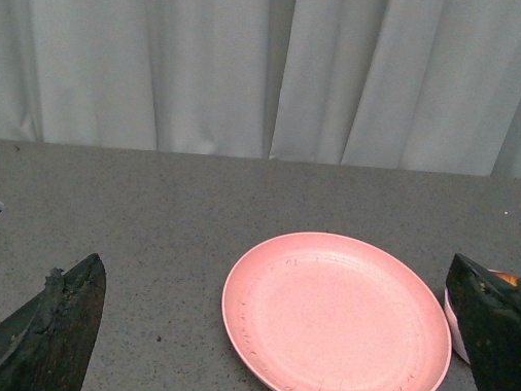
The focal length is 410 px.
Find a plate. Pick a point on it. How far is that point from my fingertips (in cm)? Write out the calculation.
Where the fingertips would meet: at (276, 266), depth ≈ 10.2 cm
Plate: at (330, 319), depth ≈ 42.8 cm
Forward = object depth − fingertip depth = 42.8 − 10.2 = 32.6 cm
Right of the fingertips ≈ 8.9 cm
Down from the fingertips ≈ 11.4 cm
Distance = √(forward² + right² + down²) = √(32.6² + 8.9² + 11.4²) = 35.7 cm
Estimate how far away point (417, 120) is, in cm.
67.8
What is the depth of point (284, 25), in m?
0.61
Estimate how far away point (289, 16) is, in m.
0.61
